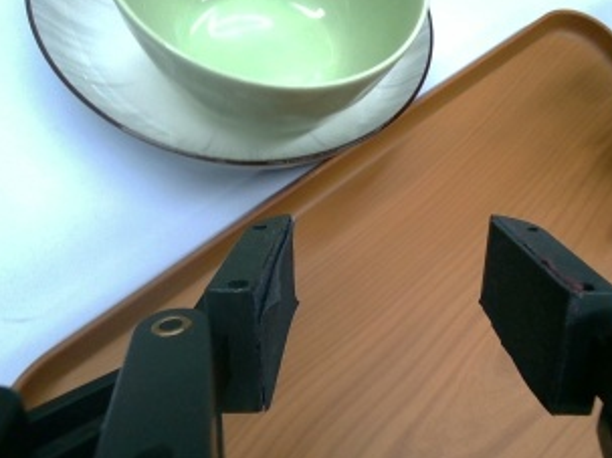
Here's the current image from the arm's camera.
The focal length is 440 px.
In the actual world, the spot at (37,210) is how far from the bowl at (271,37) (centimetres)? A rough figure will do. ~14 cm
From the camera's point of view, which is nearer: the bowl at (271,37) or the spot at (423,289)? the spot at (423,289)
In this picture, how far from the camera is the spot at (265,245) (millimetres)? ~90 mm
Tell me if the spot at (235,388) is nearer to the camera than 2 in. no
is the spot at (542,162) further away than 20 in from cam no
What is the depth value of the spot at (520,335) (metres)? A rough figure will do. ~0.08 m
